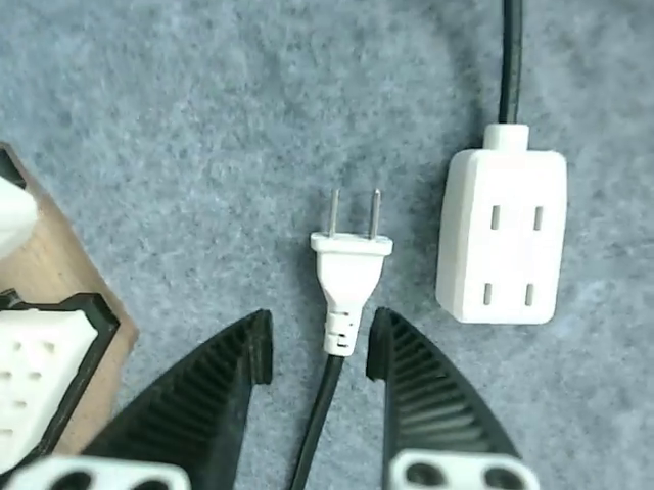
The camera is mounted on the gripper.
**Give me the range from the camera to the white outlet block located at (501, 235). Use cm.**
I'd say 13.7 centimetres.

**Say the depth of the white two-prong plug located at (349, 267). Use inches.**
Close to 6.0 inches.

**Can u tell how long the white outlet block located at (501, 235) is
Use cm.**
Estimated 6.0 centimetres.

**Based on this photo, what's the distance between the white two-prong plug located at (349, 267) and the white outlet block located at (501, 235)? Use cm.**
That's roughly 4.7 centimetres.

